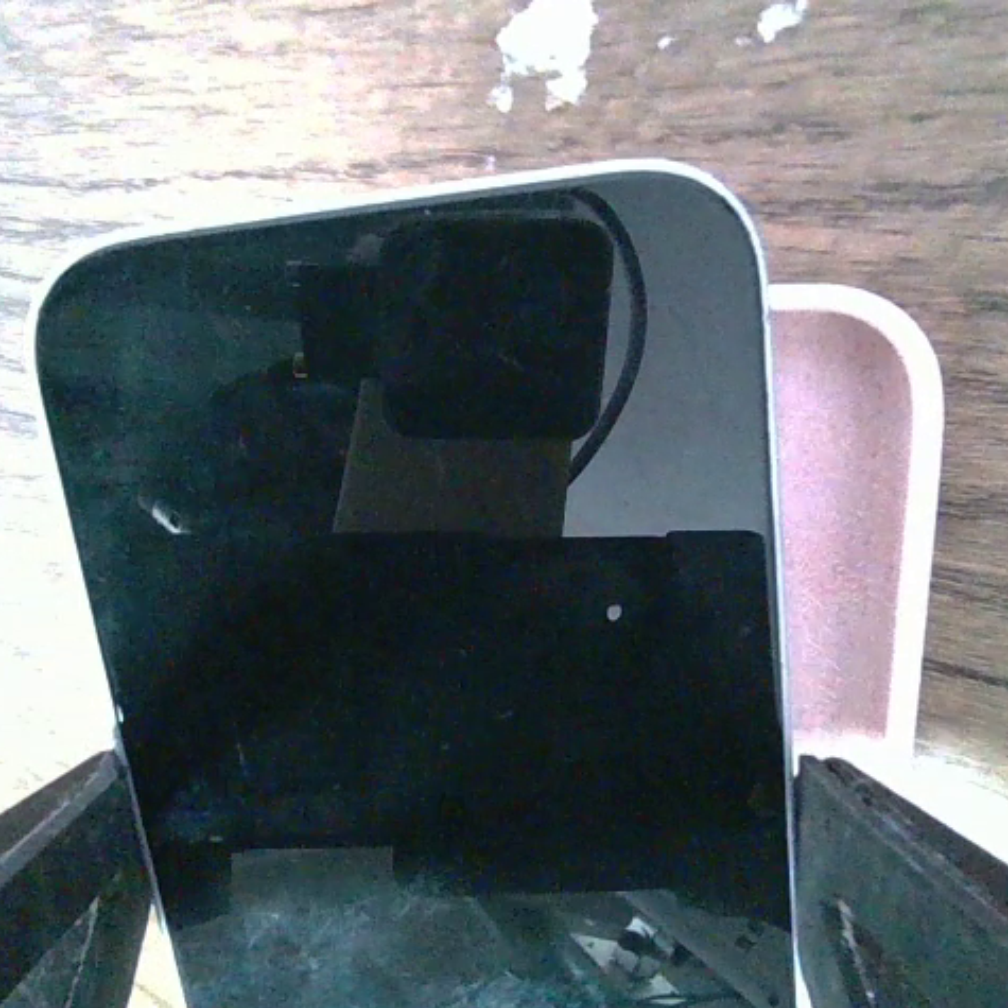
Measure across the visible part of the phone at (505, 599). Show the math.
Real span ~ 6.9 cm
Edge pixels: (96, 622), (776, 584)
Span in the image = sqrt((776 - 96)**2 + (622 - 584)**2) = 681 px
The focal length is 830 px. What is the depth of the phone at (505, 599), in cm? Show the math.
Distance = focal length * real span / span in the image = 830 * 6.9 / 681 = 8.4 cm
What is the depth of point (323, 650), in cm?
8.5
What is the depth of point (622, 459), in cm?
7.9
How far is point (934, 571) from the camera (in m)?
0.11
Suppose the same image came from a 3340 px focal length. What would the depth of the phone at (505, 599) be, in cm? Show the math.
Distance = focal length * real span / span in the image = 3340 * 6.9 / 681 = 33.8 cm
